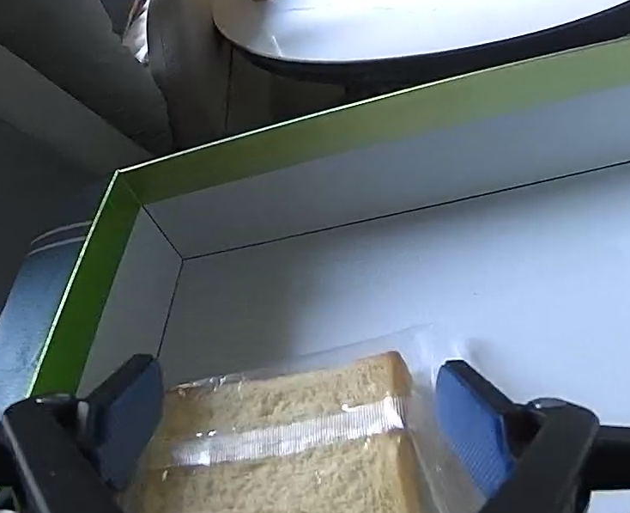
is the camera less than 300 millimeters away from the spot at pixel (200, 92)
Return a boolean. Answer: false
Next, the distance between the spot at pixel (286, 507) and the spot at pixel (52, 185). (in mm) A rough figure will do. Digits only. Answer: 393
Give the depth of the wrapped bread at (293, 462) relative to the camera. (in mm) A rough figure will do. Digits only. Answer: 203
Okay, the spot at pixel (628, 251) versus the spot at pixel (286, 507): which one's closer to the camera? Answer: spot at pixel (286, 507)
